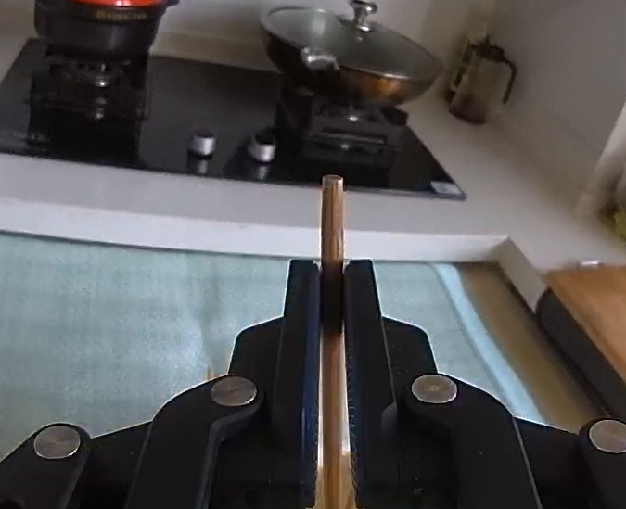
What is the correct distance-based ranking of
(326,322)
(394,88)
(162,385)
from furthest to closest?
(394,88)
(162,385)
(326,322)

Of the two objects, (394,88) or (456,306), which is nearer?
(456,306)

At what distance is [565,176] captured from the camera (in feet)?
3.343

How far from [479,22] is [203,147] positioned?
0.818 m

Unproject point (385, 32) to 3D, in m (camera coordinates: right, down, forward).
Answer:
(0.126, -0.381, 0.934)

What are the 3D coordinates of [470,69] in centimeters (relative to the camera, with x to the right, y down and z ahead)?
(35.2, -40.3, 118.7)

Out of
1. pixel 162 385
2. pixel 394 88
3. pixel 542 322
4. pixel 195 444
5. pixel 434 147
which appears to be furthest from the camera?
pixel 434 147

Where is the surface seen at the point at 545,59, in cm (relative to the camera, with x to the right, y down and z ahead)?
(48.3, -38.5, 106.0)

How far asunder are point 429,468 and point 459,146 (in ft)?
3.521

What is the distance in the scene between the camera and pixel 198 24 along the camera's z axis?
43.21 inches

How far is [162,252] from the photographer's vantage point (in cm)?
70.1

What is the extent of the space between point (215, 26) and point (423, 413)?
1161 millimetres

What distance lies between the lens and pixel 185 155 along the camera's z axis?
79.8 centimetres

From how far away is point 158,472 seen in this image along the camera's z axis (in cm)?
6.9

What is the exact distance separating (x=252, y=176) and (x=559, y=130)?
2.057 ft

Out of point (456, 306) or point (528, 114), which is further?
point (528, 114)

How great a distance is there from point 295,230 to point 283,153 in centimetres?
19.0

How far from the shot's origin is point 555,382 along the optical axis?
2.290 ft

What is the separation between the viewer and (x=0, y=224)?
0.623 m

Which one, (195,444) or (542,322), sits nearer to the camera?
(195,444)

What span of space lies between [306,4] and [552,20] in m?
0.524

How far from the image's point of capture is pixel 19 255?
620 millimetres

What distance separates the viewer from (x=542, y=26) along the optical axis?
1.062m
